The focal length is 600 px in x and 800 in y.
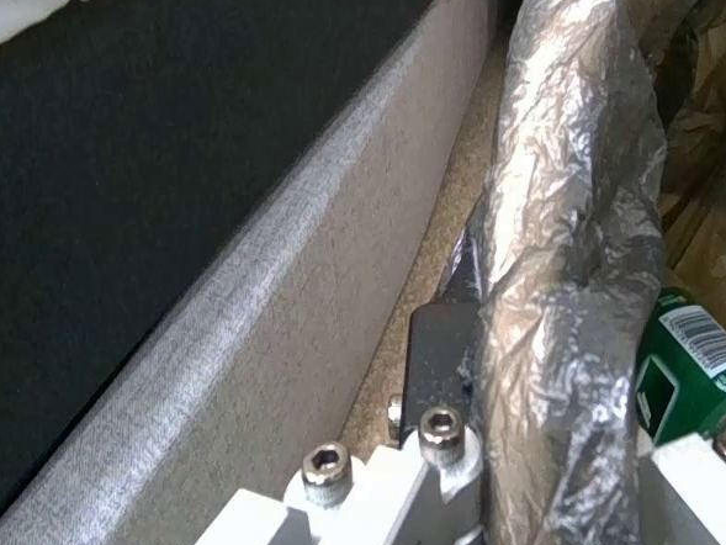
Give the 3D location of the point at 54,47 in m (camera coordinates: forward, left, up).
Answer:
(0.312, 0.148, 0.083)

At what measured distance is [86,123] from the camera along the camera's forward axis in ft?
1.117

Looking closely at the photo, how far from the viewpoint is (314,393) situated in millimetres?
613

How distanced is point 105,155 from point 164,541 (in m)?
0.219

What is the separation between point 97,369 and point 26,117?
134 mm

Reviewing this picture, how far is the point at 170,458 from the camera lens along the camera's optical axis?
17.54 inches

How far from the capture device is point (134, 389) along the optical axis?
1.419ft

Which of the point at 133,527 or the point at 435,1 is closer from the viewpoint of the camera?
the point at 133,527

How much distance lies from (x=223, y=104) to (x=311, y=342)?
21.5 cm

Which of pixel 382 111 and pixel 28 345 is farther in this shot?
pixel 382 111

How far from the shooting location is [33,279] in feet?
1.127

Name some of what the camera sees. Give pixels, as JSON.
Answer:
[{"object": "green bottle", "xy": [694, 369]}]

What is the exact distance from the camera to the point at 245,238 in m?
0.496

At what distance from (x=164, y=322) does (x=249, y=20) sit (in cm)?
17.0

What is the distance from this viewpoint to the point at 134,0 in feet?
1.114

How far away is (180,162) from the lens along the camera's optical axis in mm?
404

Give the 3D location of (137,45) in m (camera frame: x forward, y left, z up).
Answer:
(0.351, 0.124, 0.095)
